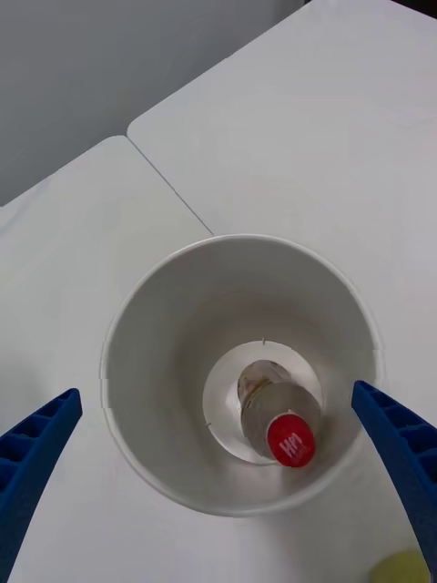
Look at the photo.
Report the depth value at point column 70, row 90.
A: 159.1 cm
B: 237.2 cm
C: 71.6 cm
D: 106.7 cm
C
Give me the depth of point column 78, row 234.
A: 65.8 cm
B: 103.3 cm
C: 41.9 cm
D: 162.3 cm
A
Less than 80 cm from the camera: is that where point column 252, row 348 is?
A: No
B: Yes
B
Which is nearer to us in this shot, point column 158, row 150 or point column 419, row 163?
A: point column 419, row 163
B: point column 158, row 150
A
